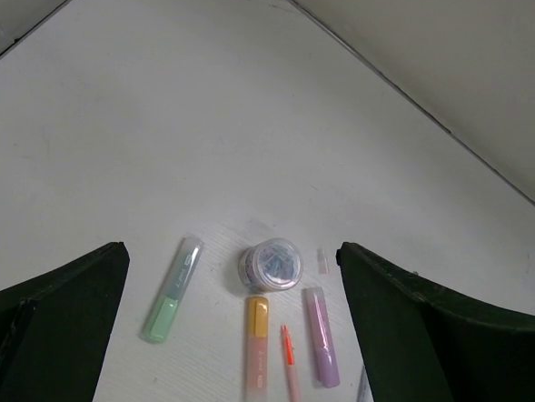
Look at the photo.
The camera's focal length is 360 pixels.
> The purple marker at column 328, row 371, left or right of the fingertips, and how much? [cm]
10.2 centimetres to the right.
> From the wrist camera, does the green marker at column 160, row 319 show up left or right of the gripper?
Left.
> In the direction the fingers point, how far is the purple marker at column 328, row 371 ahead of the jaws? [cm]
3.4 centimetres.
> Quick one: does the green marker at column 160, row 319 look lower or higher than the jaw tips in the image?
Lower.
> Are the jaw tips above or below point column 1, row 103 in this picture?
Below.
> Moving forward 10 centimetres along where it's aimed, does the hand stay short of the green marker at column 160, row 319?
Nope.
